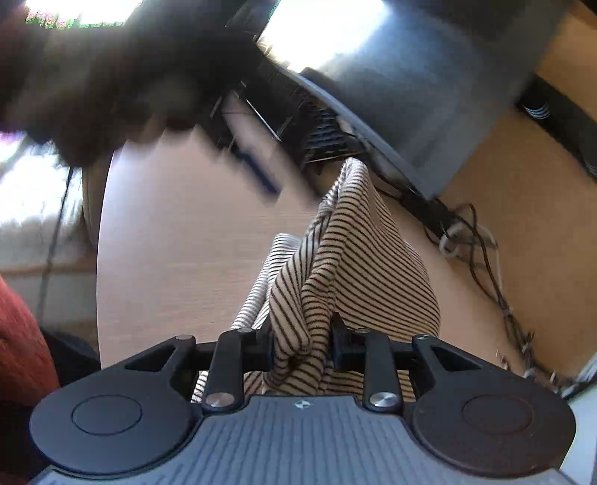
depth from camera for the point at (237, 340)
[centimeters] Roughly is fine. 9 cm
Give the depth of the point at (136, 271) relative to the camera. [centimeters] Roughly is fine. 21 cm
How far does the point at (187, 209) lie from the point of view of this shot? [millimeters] 287 mm
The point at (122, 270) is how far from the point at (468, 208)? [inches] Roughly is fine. 20 in
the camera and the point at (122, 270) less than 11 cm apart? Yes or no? No
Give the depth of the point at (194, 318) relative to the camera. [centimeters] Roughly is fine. 21 cm
